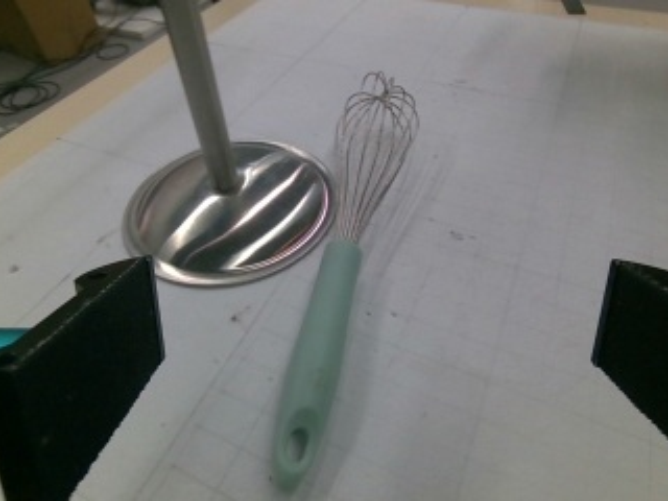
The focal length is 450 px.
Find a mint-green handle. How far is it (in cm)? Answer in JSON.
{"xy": [318, 351], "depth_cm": 21.5}
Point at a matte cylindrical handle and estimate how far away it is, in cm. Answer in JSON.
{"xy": [186, 30], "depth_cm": 22.8}
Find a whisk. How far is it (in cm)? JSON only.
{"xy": [376, 130], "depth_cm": 37.3}
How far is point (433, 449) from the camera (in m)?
0.204
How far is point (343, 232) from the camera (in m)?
0.296
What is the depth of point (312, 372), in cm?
20.8
